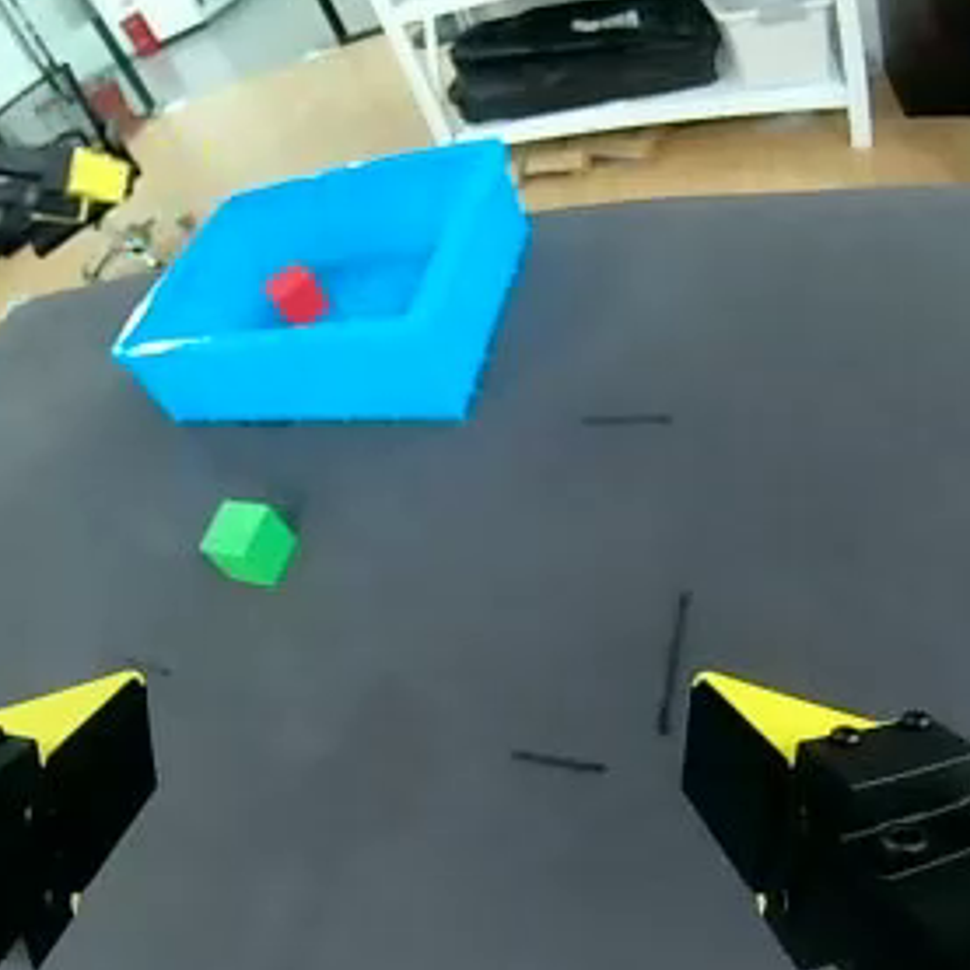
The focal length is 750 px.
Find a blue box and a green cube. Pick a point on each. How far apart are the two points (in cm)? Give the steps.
Blue box: pixel (281, 383), depth ≈ 40.1 cm
Green cube: pixel (250, 534), depth ≈ 35.0 cm
Gap in the image plane ≈ 7.6 cm
Depth gap = 40.1 − 35.0 = 5.1 cm
Distance = √(gap in the image plane² + depth gap²) = √(7.6² + 5.1²) = 9.2 cm
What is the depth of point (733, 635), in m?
0.257
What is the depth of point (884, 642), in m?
0.229
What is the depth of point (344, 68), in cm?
309.2
